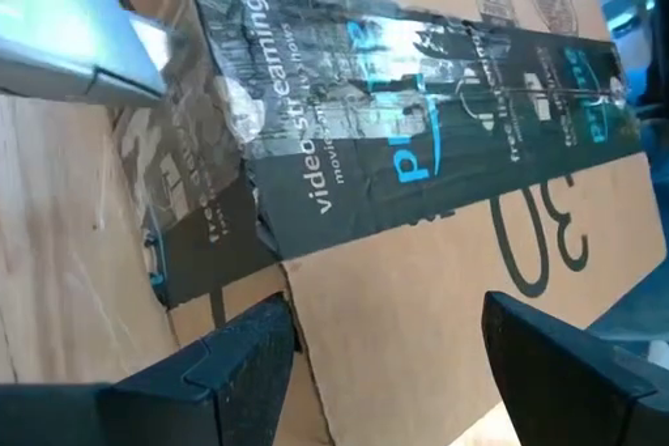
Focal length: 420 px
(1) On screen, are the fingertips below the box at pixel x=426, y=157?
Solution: Yes.
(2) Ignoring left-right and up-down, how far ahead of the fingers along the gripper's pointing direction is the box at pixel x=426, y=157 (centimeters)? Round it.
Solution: 4 cm or so.
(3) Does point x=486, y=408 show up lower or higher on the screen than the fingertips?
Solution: In the picture, point x=486, y=408 appears lower than the fingertips.
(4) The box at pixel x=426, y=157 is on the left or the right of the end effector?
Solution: Easy: right.
